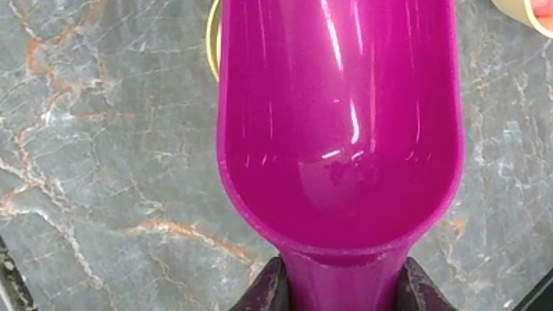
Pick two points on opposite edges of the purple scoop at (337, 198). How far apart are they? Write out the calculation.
Real size ≈ 4.9 cm
Opposite edges: (231, 198), (450, 198)
Size in pixels = 450 - 231 = 219 px
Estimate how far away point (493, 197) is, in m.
0.431
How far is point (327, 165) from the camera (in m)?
0.154
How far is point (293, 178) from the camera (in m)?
0.149
